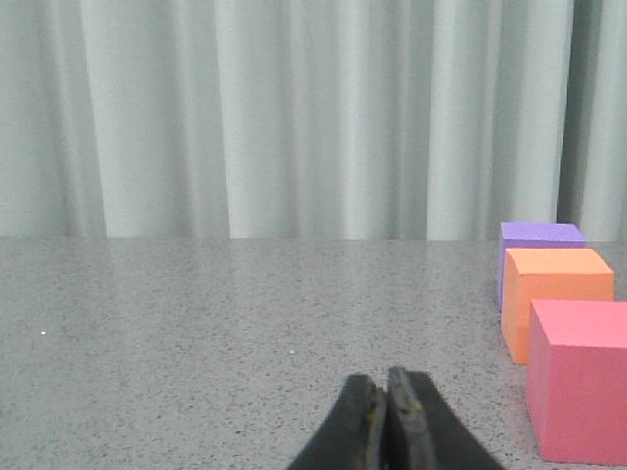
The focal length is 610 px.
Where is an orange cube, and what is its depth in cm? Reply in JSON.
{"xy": [535, 273], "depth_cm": 37.8}
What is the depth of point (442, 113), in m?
0.672
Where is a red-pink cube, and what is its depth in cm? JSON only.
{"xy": [607, 363], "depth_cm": 27.7}
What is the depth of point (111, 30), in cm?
65.4
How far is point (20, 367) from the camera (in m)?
0.395
